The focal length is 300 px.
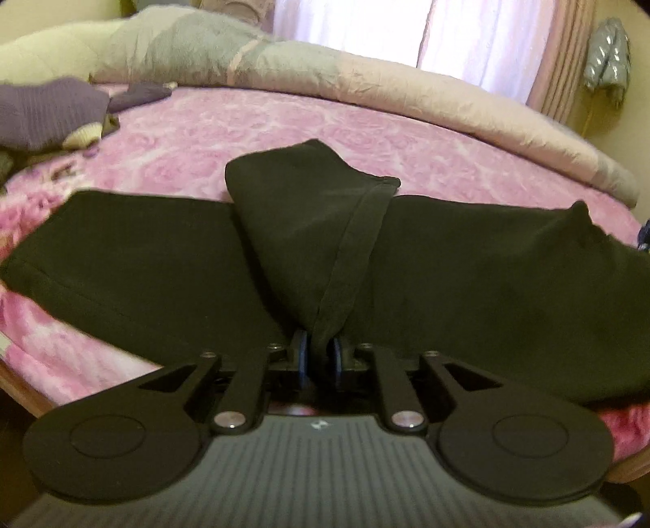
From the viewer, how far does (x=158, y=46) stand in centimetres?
63.6

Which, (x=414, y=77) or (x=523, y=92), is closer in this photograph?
(x=414, y=77)

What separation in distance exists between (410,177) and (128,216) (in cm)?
34.8

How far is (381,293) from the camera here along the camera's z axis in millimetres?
173

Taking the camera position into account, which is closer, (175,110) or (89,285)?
(89,285)

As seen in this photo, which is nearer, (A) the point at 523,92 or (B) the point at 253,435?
(B) the point at 253,435

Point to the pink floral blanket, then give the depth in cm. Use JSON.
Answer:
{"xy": [284, 122], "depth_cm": 49.3}

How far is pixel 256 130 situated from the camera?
1.440ft

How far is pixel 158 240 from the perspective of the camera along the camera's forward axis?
0.691ft

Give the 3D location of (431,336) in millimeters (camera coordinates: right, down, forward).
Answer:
(62, 42, 158)

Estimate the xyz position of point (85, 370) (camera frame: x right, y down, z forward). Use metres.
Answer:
(-0.139, 0.064, 0.131)

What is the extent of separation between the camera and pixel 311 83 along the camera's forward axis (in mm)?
648

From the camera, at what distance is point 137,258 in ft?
0.635

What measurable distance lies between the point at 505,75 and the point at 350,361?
2.152 metres

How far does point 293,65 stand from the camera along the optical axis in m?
0.640

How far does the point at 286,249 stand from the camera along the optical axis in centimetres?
17.4

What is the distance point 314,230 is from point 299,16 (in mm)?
1926

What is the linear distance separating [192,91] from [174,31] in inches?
12.29

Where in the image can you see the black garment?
(488, 284)
